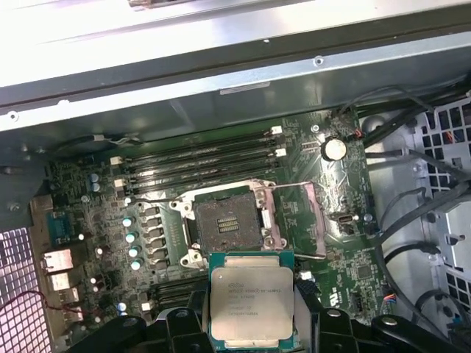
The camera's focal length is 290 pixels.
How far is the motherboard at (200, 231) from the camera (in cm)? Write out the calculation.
Real span ≈ 31.1 cm
Edge pixels: (47, 246), (375, 214)
Span in pixels = sqrt((375 - 47)^2 + (246 - 214)^2) = 330 px
Depth = focal length * real span / span in pixels = 290 * 31.1 / 330 = 27.3 cm
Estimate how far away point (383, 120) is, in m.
0.299
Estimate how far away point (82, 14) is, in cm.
29.5
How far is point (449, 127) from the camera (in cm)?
25.4
